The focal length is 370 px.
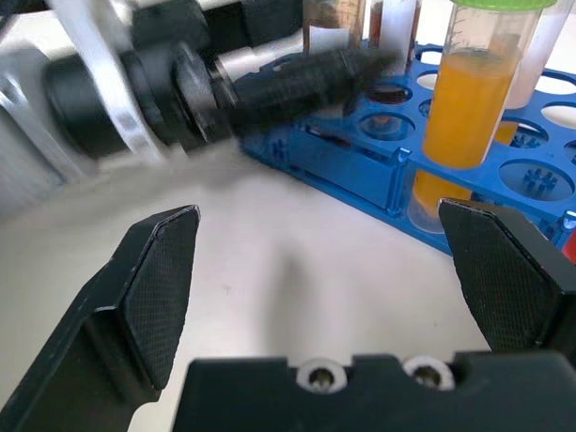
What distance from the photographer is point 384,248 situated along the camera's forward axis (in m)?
0.186

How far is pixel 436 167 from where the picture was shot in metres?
0.158

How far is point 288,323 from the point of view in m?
0.158

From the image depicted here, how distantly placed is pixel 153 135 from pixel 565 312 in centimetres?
13.4

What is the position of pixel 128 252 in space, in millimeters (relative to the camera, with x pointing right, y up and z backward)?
(-31, -7, -71)

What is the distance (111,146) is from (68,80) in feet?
0.094

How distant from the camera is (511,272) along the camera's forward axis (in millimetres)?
73

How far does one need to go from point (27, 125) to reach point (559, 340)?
0.548 ft

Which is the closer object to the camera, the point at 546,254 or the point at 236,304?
the point at 546,254

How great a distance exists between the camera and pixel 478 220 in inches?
3.38

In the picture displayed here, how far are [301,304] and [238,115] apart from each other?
8.4 cm

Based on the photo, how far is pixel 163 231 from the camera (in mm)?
80

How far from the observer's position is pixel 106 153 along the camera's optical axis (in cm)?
15.8

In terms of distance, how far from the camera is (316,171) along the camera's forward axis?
0.212 metres

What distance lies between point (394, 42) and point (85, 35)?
0.163m

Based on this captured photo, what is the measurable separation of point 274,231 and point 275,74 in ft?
0.281

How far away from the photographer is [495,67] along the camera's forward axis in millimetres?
124

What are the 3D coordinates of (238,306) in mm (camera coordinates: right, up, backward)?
(-22, -40, -164)

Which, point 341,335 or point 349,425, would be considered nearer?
point 349,425

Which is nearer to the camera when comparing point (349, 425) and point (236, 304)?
point (349, 425)

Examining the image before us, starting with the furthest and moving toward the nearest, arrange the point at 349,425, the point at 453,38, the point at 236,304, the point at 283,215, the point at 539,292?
the point at 283,215 → the point at 236,304 → the point at 453,38 → the point at 539,292 → the point at 349,425

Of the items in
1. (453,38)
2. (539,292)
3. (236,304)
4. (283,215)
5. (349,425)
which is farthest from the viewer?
(283,215)

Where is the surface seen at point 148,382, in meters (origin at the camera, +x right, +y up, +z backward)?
(-0.026, -0.032, -0.070)
